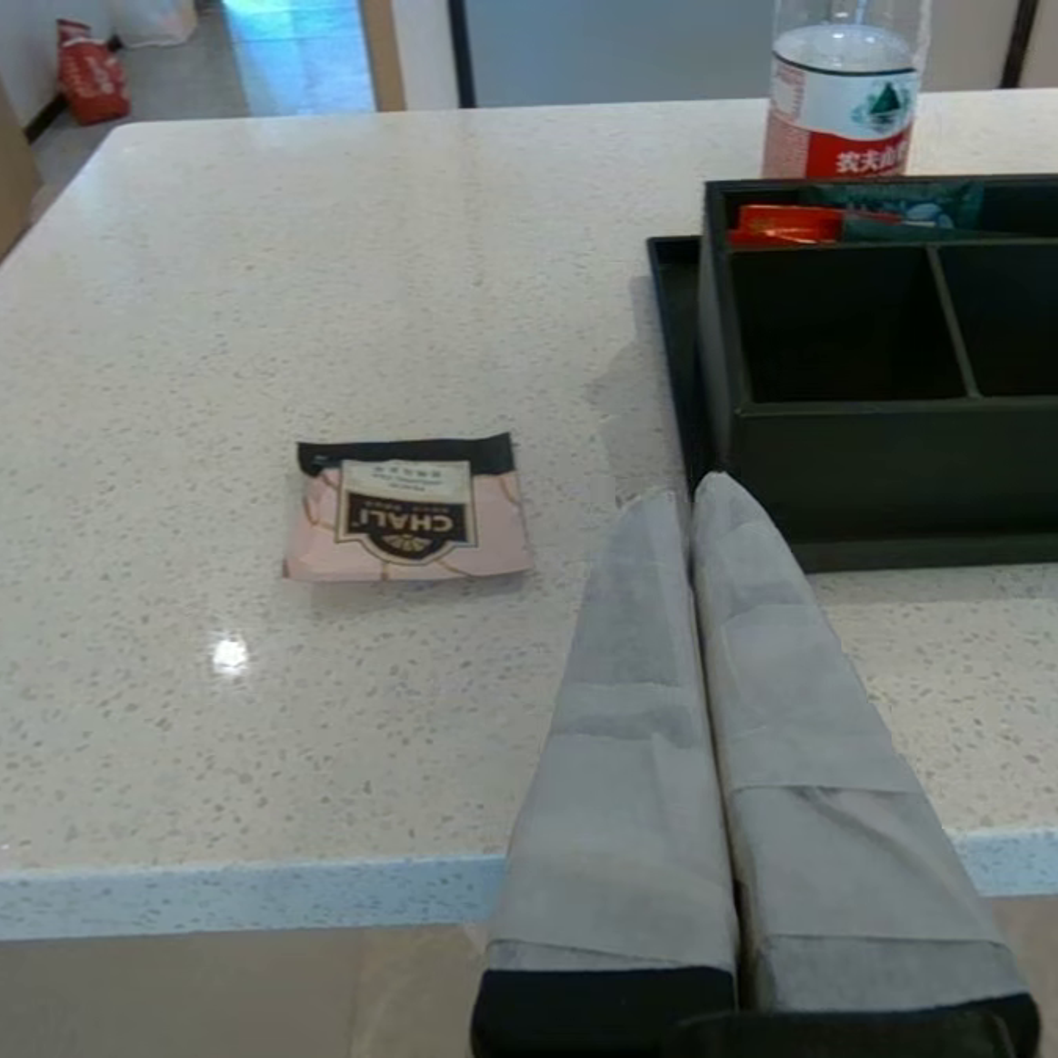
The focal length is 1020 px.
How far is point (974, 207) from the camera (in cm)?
40.1
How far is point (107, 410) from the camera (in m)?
0.46
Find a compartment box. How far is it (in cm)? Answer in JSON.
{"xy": [948, 382], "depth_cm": 35.8}
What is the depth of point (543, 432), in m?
0.44
